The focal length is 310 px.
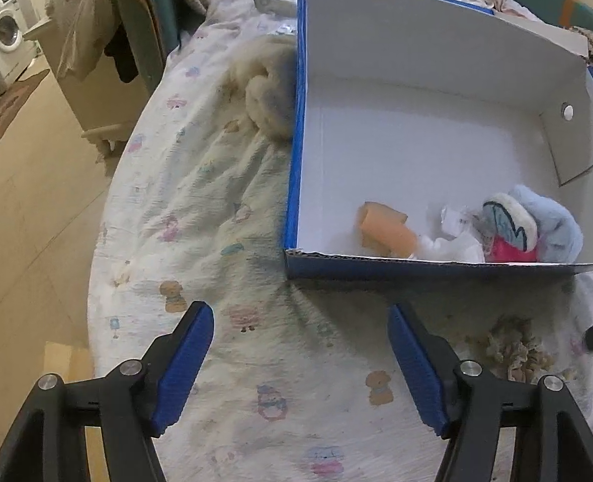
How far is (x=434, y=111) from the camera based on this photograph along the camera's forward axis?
29.6 cm

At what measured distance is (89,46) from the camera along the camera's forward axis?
0.412 m

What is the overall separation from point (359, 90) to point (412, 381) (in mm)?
301

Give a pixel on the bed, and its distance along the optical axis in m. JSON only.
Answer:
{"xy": [214, 233], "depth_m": 0.267}

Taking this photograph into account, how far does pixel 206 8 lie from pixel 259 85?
0.333m

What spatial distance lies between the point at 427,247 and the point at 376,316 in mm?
70

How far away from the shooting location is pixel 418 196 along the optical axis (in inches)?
10.69

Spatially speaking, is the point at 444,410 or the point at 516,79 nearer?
the point at 444,410

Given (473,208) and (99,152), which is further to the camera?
(99,152)

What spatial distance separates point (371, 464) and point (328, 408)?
2.19 inches

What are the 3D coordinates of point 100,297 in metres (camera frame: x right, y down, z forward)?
(-0.176, 0.053, 0.236)

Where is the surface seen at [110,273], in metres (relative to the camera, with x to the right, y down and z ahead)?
(-0.173, 0.032, 0.251)

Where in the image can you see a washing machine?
[5,29]

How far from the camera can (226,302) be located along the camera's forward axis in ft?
0.766

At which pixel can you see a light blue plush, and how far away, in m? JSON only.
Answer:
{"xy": [551, 228], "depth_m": 0.192}

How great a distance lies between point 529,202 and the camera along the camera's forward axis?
0.210 meters

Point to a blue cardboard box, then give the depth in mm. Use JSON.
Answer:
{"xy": [455, 117], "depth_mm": 295}

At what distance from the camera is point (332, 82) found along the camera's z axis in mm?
304

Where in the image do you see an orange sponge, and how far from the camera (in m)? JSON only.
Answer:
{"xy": [385, 231], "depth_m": 0.234}

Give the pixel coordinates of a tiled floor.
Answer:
(22, 193)

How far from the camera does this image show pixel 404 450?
0.178 metres

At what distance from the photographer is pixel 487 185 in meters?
0.275

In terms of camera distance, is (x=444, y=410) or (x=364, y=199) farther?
(x=364, y=199)
